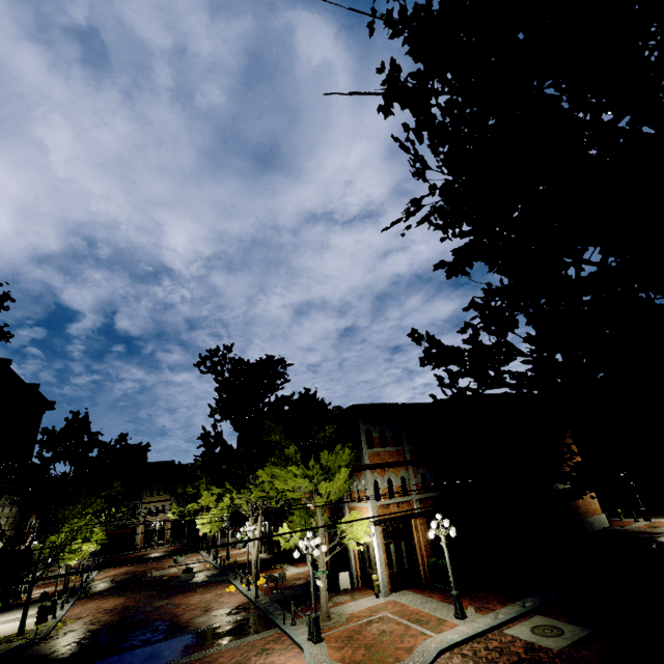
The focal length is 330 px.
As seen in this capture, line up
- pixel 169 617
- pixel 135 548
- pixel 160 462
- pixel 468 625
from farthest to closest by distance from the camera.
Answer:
pixel 160 462 > pixel 135 548 > pixel 169 617 > pixel 468 625

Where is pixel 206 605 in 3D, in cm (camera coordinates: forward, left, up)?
(1939, 730, -1597)

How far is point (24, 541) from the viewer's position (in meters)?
17.9

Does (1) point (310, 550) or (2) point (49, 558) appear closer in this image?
(1) point (310, 550)

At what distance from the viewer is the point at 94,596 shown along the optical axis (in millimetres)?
24953

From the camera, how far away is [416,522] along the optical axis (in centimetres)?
1911

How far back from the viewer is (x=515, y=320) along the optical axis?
2.20 metres

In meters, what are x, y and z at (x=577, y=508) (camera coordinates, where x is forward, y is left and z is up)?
(25.38, -18.75, -13.52)

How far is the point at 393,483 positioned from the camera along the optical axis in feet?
64.3

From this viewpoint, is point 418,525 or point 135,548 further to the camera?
point 135,548

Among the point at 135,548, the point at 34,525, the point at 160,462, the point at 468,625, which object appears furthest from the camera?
the point at 160,462

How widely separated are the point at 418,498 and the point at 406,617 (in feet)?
21.3

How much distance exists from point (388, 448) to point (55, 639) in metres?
19.8

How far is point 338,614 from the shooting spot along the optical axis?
15.1m

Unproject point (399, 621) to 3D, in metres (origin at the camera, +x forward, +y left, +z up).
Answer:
(13.68, -2.80, -11.95)

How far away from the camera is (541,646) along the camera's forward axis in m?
10.8

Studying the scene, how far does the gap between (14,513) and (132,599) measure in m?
10.6

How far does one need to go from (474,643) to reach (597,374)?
571 inches

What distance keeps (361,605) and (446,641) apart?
5564mm

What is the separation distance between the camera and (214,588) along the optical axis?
22766 millimetres

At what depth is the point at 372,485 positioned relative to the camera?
18859mm

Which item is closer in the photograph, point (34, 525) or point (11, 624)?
point (11, 624)

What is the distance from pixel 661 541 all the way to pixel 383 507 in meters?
17.6
